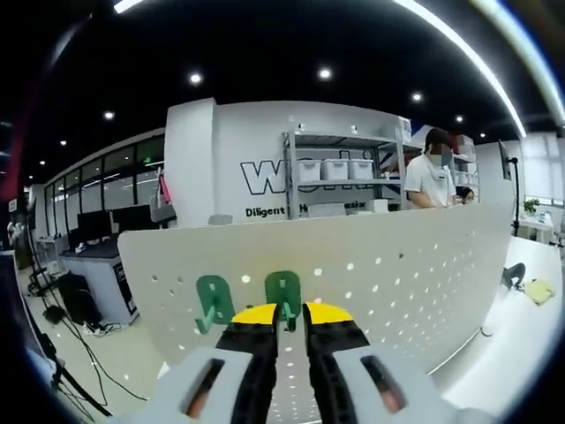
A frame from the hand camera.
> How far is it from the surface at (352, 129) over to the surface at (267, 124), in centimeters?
120 cm
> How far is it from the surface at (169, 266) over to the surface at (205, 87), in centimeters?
293 cm
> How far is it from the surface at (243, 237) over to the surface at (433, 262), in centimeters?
19 cm
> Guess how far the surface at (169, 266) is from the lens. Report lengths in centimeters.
12 cm
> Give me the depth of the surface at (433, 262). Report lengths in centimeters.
15 cm
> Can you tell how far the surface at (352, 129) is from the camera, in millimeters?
2008 mm
